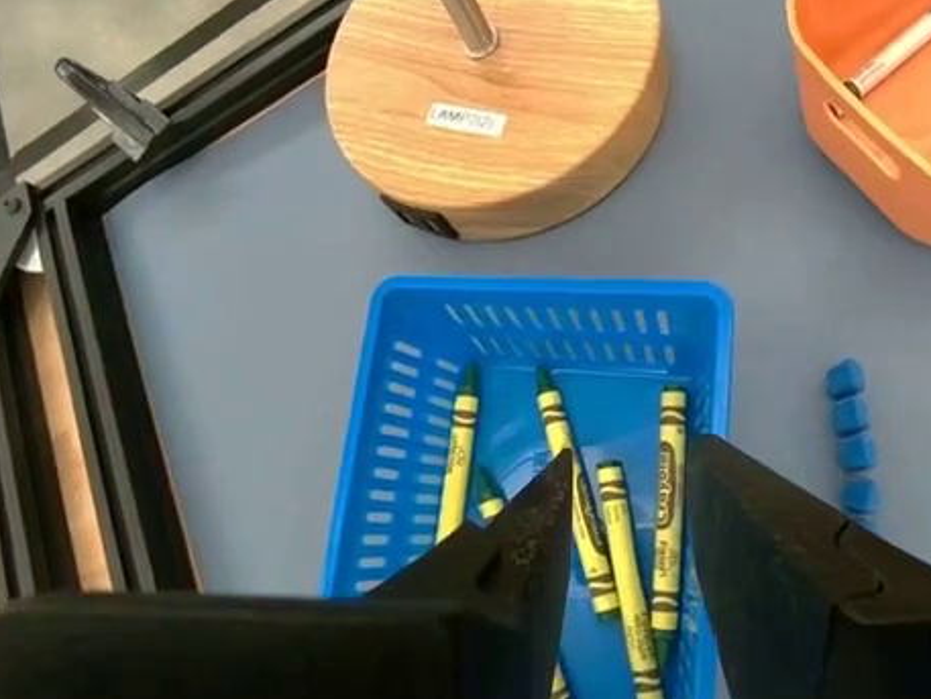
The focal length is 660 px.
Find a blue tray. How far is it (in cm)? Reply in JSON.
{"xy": [624, 337], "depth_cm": 21.6}
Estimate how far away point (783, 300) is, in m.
0.236
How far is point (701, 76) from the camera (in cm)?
26.5
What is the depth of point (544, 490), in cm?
8.2
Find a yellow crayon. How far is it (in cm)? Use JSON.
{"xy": [589, 536], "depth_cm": 22.7}
